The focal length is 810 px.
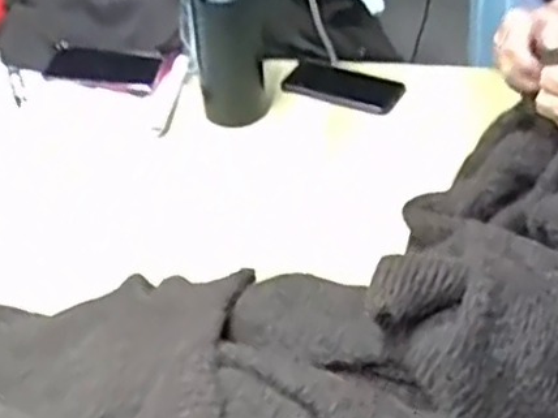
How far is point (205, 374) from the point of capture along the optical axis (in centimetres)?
53.8

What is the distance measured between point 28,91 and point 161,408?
738 mm

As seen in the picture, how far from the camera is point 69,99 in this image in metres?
1.123

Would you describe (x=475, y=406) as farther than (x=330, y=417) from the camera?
Yes

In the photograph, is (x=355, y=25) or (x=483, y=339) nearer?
(x=483, y=339)

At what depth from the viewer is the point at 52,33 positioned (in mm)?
1166

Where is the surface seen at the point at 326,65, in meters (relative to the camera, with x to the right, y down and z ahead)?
(0.066, -0.201, 1.153)

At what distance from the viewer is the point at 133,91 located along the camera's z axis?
1.104m

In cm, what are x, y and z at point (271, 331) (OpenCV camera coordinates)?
(-0.6, 9.9, 65.1)

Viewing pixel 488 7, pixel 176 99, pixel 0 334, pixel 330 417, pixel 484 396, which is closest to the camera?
pixel 330 417

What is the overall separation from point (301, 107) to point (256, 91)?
0.079 m

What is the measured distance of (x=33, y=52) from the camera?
1.167 m

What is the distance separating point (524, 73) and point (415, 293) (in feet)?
0.798

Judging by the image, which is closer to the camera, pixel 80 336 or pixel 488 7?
pixel 80 336

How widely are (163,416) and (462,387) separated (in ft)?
0.715

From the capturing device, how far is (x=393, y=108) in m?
1.058

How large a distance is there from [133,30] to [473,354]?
759mm

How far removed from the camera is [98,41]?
1167 mm

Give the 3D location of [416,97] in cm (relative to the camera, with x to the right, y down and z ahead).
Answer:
(17.8, -14.5, 107.3)

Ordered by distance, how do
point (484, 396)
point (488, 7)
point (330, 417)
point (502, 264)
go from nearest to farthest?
point (330, 417), point (484, 396), point (502, 264), point (488, 7)

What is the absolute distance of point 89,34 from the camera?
1.165 metres

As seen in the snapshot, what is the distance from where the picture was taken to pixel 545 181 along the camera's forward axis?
75.3 centimetres

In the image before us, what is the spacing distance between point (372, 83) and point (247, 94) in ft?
0.585
